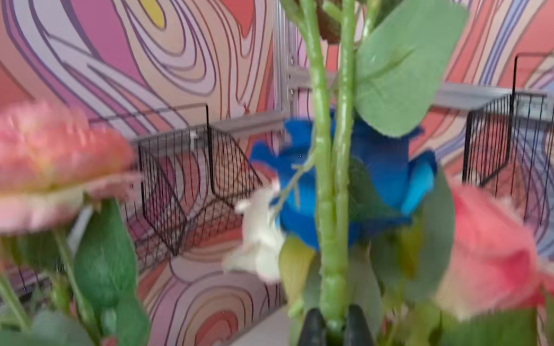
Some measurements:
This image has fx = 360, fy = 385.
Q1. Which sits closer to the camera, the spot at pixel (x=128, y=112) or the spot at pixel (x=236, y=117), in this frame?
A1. the spot at pixel (x=128, y=112)

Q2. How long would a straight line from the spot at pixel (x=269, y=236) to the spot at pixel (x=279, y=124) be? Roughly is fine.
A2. 57 cm

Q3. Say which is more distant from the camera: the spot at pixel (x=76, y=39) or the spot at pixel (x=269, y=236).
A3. the spot at pixel (x=76, y=39)

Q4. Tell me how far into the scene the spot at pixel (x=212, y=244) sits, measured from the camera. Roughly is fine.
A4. 73 cm

